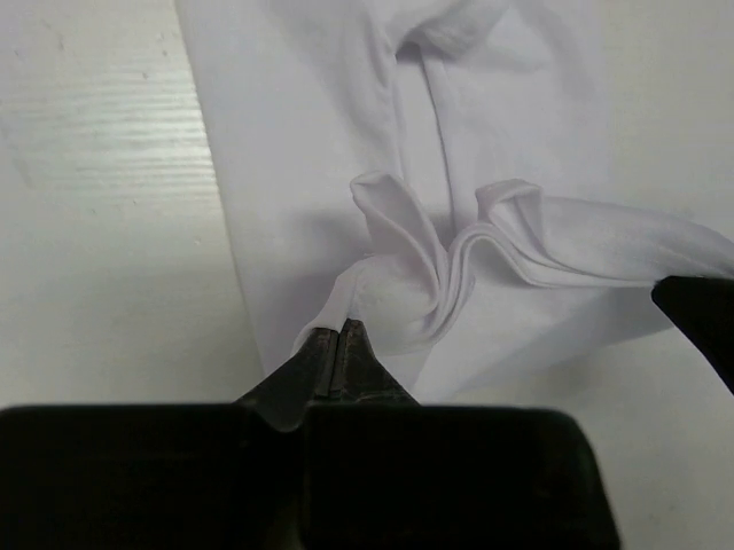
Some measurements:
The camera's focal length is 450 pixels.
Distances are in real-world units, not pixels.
Prompt: Between pixel 494,253 and pixel 639,297, how far is it? A rough figure will do. Don't use digits.
Response: eighty millimetres

Prompt: What's the as-the-crow-flies distance from pixel 583,337 to pixel 314,264? A rough figure will do. Don't use digits.
Response: one hundred forty-one millimetres

Prompt: Between pixel 494,253 and pixel 314,264, which is further from where the shot was taken?
Response: pixel 314,264

